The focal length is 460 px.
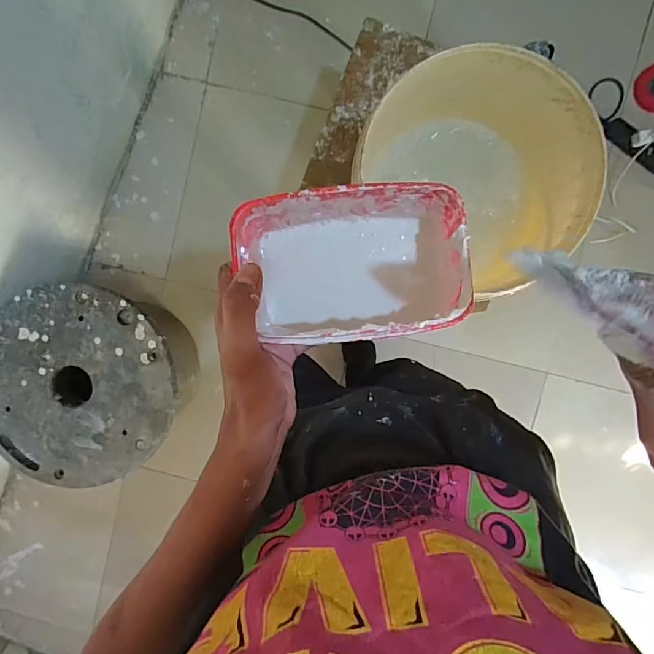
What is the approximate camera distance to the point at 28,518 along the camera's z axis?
1497mm

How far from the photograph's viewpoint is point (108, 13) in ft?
3.615

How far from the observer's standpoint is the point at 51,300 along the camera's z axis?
3.631ft

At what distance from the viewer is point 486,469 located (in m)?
0.374

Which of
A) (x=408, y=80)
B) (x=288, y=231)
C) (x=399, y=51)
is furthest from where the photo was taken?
(x=399, y=51)

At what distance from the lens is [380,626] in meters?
0.221

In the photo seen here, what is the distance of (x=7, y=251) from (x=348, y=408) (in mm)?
1055

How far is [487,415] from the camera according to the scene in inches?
17.49

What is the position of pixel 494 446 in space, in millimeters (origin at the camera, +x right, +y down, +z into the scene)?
(152, 109, 412)

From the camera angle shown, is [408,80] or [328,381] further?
[328,381]

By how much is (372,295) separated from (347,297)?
0.81 inches

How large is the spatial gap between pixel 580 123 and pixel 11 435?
4.400 ft

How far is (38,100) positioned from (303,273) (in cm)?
103.3

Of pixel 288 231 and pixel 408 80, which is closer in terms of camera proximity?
pixel 288 231

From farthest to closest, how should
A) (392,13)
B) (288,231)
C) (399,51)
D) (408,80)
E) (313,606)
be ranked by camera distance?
(392,13) → (399,51) → (408,80) → (288,231) → (313,606)

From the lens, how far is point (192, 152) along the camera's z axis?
4.642ft

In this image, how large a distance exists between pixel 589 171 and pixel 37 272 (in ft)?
4.229

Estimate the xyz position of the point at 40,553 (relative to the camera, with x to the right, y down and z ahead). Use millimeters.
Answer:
(-962, 759, 1532)

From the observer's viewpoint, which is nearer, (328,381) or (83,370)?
(328,381)

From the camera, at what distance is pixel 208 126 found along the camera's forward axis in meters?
1.404

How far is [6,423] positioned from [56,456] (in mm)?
150

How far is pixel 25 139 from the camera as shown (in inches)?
41.52

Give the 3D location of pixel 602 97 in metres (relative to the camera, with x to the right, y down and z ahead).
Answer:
(0.772, -0.641, 1.281)
